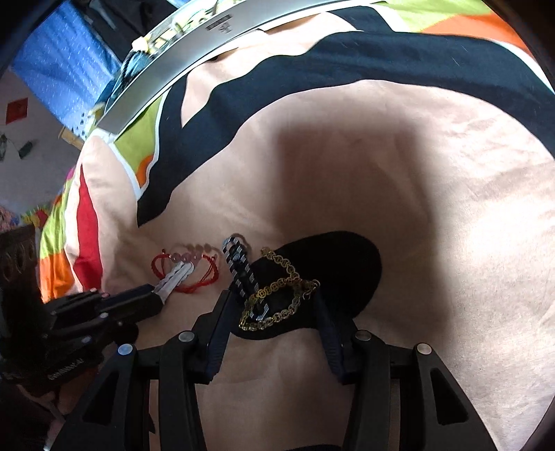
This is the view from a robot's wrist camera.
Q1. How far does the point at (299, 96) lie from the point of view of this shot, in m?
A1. 0.107 meters

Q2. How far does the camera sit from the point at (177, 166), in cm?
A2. 15.9 centimeters

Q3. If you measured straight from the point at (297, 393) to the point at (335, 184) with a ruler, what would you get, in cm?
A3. 10.8 centimeters

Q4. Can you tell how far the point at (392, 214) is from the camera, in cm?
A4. 8.5 centimeters

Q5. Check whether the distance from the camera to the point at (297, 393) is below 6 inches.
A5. yep

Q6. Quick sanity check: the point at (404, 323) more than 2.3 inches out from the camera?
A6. yep

